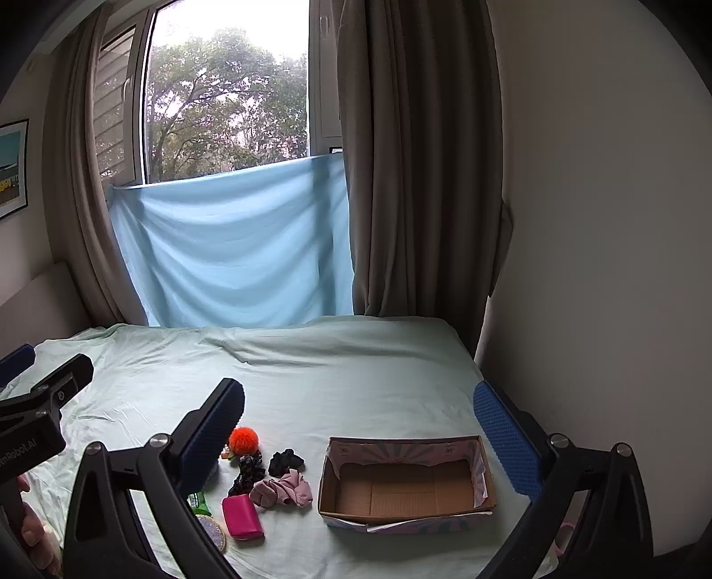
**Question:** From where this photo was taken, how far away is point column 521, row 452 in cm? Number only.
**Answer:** 7.0

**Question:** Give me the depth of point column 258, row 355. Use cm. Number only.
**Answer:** 79.9

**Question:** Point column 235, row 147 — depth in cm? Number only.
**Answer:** 91.3

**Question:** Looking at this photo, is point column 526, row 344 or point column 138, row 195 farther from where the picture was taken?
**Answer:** point column 138, row 195

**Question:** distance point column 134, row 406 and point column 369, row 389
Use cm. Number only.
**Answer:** 71.8

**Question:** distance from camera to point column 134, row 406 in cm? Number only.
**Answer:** 58.3

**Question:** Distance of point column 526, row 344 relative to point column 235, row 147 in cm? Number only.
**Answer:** 127.6

